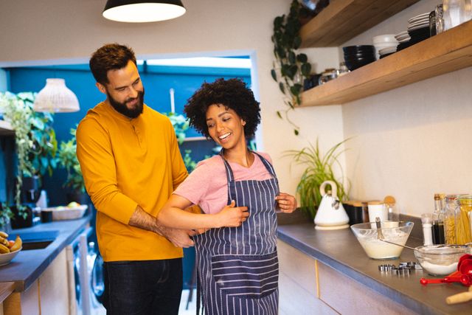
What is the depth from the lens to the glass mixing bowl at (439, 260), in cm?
199.6
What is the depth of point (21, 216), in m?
4.758
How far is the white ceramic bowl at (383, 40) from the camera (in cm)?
277.5
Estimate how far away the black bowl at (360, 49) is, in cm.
282.8
